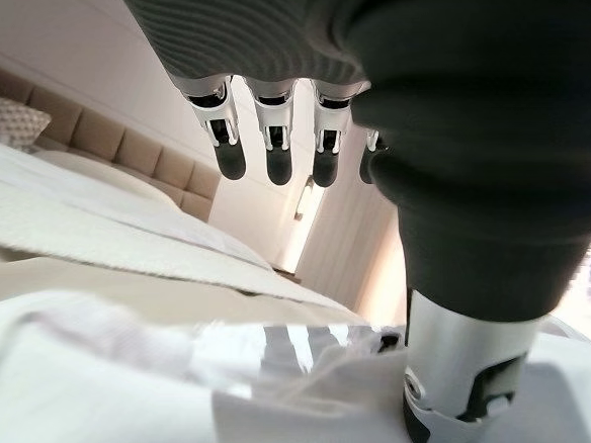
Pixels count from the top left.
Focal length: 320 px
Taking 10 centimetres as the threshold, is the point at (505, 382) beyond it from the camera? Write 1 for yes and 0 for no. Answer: 0
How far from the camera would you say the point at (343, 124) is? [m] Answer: about 0.16 metres
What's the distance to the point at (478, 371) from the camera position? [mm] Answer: about 65 millimetres
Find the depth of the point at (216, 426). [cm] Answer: about 10 centimetres
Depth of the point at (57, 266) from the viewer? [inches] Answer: about 9 inches
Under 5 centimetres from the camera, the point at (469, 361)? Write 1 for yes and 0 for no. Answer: 0
